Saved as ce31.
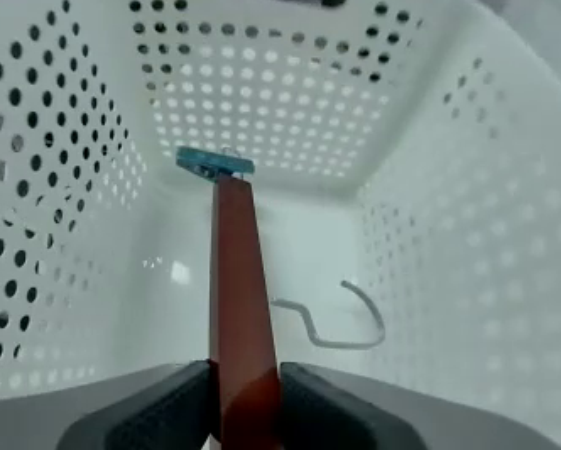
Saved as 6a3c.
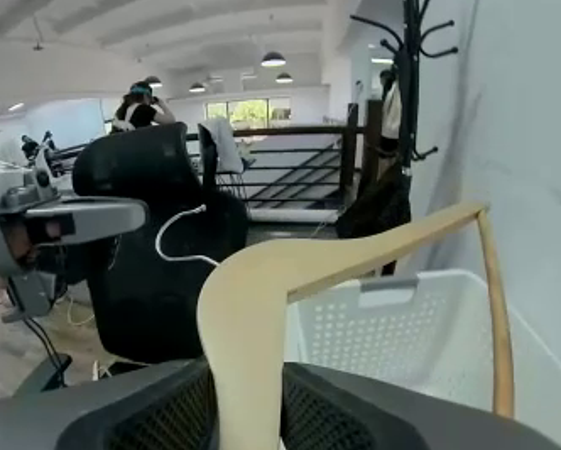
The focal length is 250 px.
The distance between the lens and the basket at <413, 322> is 13 inches.
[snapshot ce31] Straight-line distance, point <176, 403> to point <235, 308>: 2 inches.
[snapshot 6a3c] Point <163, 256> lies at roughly 22 inches from the camera.
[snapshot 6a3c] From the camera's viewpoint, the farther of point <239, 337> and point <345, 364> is point <345, 364>.
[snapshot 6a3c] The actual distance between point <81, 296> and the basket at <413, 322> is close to 88 inches.
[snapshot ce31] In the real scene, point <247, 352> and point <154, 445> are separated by 2 inches, point to point.
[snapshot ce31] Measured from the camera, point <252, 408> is 4 inches away.
